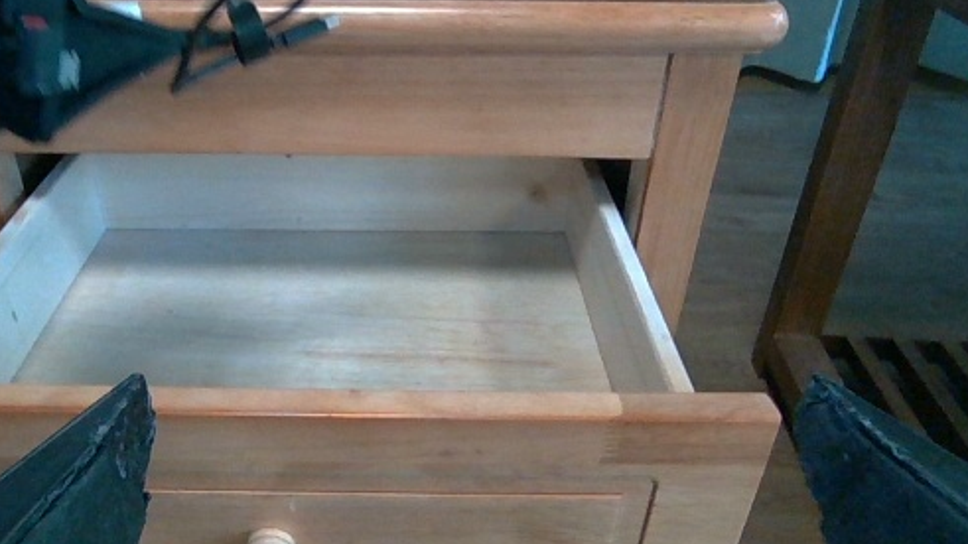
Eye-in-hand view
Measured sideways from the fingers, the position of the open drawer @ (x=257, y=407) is 5.6cm to the left.
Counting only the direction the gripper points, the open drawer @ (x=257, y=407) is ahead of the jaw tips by 12.7cm.
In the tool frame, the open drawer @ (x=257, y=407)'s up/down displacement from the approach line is 12.3cm down.
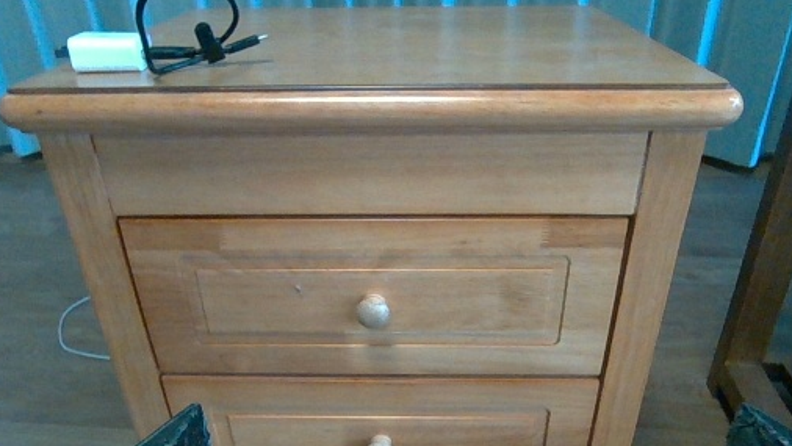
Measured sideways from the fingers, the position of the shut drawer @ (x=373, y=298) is 3.3cm to the left.
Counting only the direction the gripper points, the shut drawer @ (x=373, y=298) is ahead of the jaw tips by 32.6cm.
